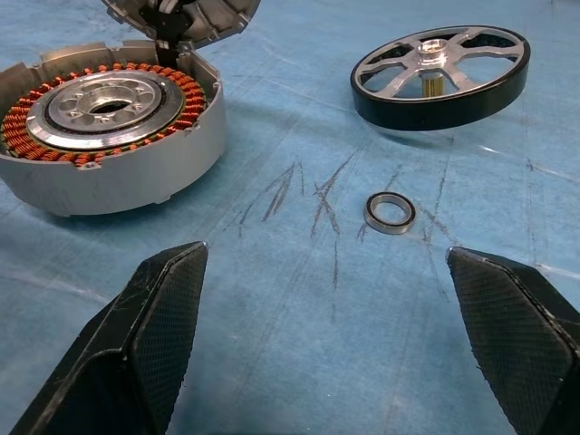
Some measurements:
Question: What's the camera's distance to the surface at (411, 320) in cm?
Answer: About 11.6 centimetres.

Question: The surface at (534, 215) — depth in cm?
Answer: About 14.7 centimetres.

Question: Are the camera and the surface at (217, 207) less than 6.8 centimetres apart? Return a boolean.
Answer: False

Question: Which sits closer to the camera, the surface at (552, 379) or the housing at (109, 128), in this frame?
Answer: The surface at (552, 379).

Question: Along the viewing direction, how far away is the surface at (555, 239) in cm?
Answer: About 13.8 centimetres.

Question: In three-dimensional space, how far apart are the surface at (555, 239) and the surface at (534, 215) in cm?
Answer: About 1.3 centimetres.

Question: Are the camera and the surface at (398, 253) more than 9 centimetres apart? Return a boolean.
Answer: True

